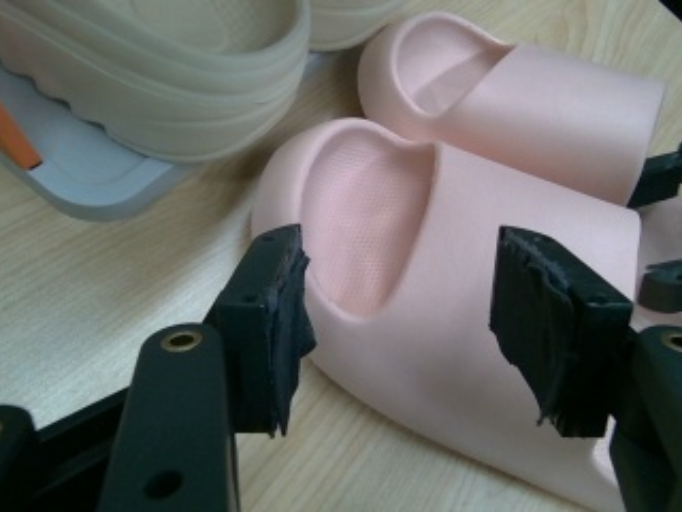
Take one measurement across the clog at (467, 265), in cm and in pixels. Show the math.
Actual size ≈ 10.3 cm
Opposite edges: (410, 427), (502, 168)
Size in pixels = √((502 − 410)² + (427 − 168)²) = 275 px
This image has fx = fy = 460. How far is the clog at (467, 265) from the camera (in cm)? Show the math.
Distance = focal length × actual size ÷ size in pixels = 460 × 10.3 ÷ 275 = 17.2 cm
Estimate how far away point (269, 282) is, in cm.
8.1
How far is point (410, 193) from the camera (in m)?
0.184
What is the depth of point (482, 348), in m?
0.154
